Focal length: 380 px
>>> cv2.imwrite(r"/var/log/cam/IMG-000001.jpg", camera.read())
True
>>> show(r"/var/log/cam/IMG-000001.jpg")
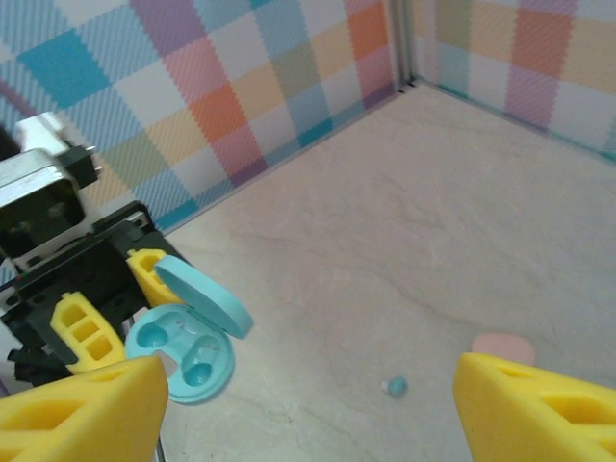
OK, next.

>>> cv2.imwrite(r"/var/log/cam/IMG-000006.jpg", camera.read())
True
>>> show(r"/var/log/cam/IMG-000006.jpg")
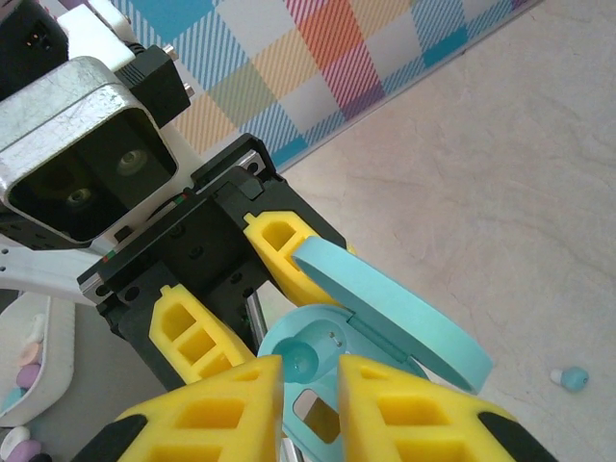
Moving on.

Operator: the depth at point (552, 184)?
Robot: 0.433 m.
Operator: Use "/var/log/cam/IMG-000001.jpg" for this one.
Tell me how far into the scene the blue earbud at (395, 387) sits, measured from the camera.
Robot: 0.408 m.
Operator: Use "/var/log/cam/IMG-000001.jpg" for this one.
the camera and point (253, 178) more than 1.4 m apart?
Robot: No.
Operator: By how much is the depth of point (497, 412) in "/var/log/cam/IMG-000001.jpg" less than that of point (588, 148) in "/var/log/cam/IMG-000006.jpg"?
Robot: 0.360 m.
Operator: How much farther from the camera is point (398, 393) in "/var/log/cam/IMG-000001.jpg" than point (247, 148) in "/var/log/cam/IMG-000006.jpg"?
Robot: 0.246 m.
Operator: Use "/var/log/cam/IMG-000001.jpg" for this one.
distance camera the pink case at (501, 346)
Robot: 0.395 m.
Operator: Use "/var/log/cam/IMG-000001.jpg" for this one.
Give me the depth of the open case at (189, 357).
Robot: 0.184 m.
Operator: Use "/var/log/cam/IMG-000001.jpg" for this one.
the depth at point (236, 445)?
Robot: 0.430 m.
